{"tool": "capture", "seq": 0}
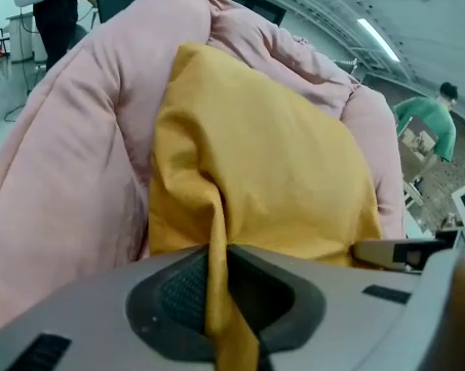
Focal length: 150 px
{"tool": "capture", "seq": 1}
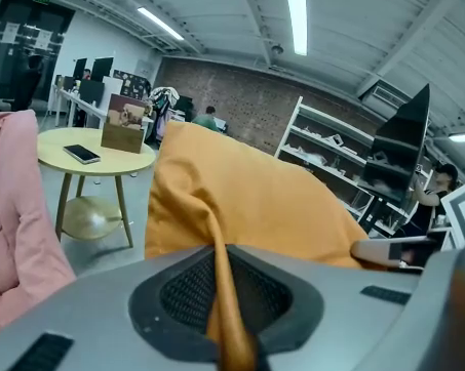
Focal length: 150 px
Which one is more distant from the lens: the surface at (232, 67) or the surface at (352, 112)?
surface at (232, 67)

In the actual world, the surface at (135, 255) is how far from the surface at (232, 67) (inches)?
165.6

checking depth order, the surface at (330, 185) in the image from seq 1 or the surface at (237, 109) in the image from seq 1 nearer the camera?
surface at (330, 185) in the image from seq 1

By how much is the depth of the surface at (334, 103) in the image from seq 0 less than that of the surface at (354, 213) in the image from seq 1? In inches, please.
88.3

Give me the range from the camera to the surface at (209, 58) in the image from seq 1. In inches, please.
128.2

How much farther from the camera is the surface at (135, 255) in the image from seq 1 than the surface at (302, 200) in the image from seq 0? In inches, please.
29.6

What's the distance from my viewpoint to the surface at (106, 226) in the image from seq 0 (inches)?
4.6

